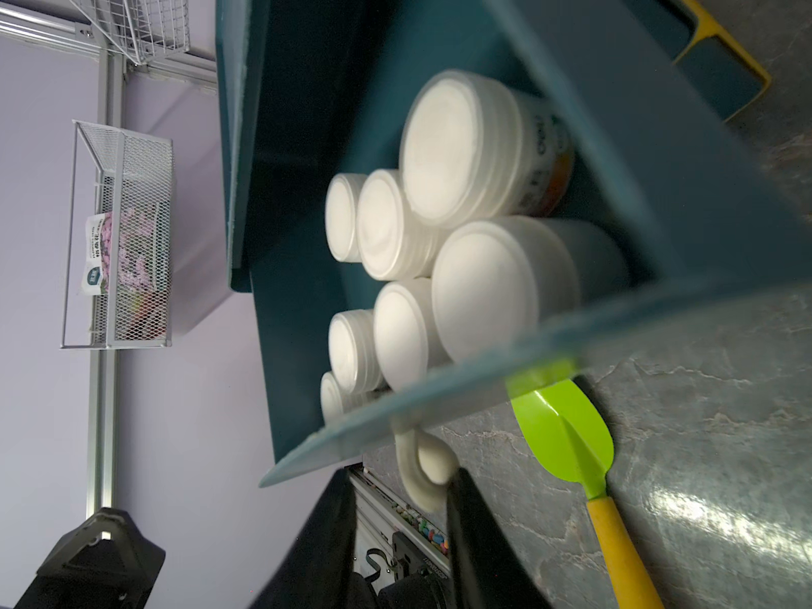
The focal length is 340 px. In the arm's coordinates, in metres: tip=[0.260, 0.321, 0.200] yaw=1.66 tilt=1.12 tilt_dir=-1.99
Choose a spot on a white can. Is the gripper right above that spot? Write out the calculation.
White can: pixel (400, 244)
Where the gripper would land: (703, 399)
Gap right in the image ≈ -0.009 m
Gap up in the image ≈ 0.066 m
Image right, in the arm's axes = (cos(yaw), sin(yaw)) = (cos(1.66), sin(1.66)) = (-0.089, 0.996)
Image up, in the arm's axes = (-sin(yaw), cos(yaw)) = (-0.996, -0.089)
Move = gap right · image right + gap up · image up = -0.009 · (-0.089, 0.996) + 0.066 · (-0.996, -0.089) = (-0.065, -0.015) m
Goal = tip + move = (0.260, 0.321) + (-0.065, -0.015) = (0.195, 0.306) m
Distance to move = √((-0.065)² + (-0.015)²) = 0.067 m
Lined up (within 0.02 m)? 0.067 ≥ 0.02, so no
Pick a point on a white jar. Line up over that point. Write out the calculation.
White jar: pixel (484, 146)
Where the gripper would land: (703, 399)
Gap right in the image ≈ 0.028 m, after correcting for the viewing angle (in raw pixels, the point is left of the landing spot)
Gap up in the image ≈ 0.080 m
Image right, in the arm's axes = (cos(yaw), sin(yaw)) = (cos(1.66), sin(1.66)) = (-0.089, 0.996)
Image up, in the arm's axes = (-sin(yaw), cos(yaw)) = (-0.996, -0.089)
Move = gap right · image right + gap up · image up = 0.028 · (-0.089, 0.996) + 0.080 · (-0.996, -0.089) = (-0.082, 0.021) m
Goal = tip + move = (0.260, 0.321) + (-0.082, 0.021) = (0.178, 0.342) m
Distance to move = √((-0.082)² + 0.021²) = 0.085 m
Already lined up (within 0.02 m)? 0.085 ≥ 0.02, so no
